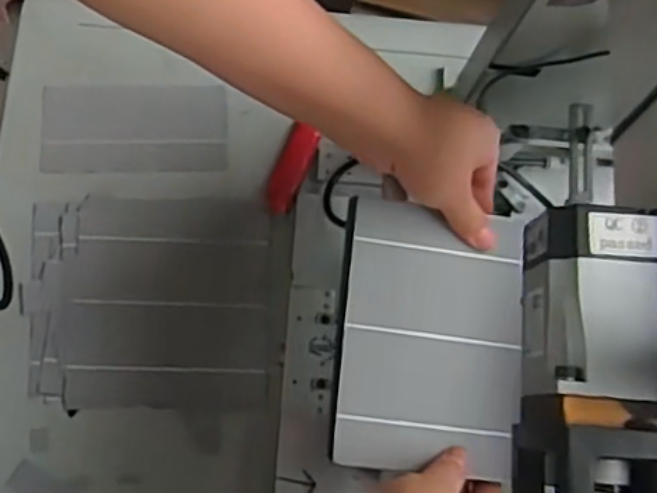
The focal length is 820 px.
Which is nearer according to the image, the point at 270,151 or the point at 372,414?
the point at 372,414

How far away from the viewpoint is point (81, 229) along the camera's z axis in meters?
0.658

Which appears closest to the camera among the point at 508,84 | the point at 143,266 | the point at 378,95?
the point at 378,95

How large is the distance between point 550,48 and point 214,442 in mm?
383

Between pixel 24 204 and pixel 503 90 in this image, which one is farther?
pixel 24 204

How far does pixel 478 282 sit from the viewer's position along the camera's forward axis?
0.505 m

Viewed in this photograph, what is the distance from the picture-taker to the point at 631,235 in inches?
11.68

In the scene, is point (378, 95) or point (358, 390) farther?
point (358, 390)

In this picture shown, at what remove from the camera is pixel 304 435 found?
2.088 feet

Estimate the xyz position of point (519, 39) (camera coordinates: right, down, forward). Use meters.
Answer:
(0.130, -0.142, 0.560)

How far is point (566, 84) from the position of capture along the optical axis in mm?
582

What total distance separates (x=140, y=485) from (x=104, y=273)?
0.550 feet

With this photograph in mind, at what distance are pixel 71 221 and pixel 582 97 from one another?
0.407 metres

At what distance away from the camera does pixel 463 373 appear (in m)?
0.495

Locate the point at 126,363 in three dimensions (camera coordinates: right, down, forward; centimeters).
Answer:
(-16.0, 9.3, 64.4)

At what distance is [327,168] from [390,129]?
28.4 cm

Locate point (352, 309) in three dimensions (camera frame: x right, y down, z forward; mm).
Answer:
(14, 37, 488)

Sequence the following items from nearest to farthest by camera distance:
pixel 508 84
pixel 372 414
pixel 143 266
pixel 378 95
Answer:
1. pixel 378 95
2. pixel 372 414
3. pixel 508 84
4. pixel 143 266

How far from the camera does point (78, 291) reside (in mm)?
648

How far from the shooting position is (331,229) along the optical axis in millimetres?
657

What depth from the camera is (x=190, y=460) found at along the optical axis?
63.6 cm

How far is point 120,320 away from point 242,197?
140 millimetres

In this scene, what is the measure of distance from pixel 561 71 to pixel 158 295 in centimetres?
35.1
